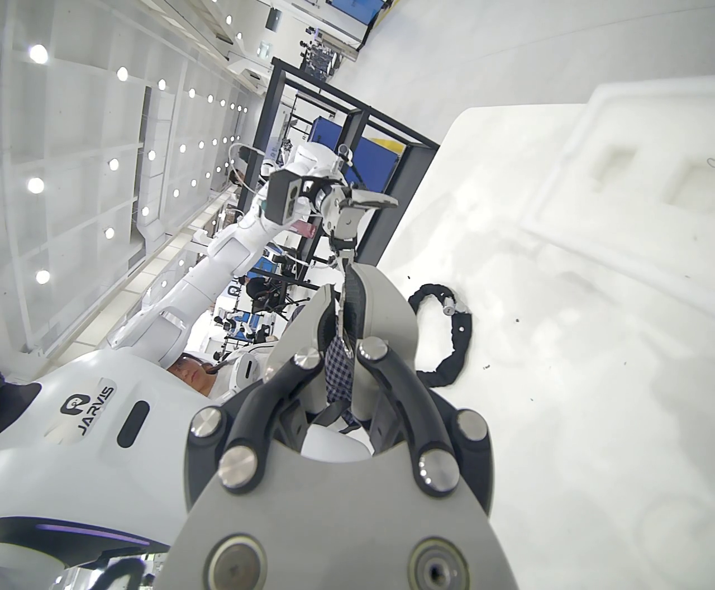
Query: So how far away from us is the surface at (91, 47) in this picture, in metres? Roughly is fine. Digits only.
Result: 2.76
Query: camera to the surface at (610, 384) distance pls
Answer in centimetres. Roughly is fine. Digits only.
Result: 26
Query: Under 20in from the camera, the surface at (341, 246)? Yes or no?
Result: Yes
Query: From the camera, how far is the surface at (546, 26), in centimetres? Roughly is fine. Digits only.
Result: 115
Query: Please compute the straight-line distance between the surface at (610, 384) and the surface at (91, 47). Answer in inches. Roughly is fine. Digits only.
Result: 198
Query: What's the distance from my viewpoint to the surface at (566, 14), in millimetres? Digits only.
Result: 1048
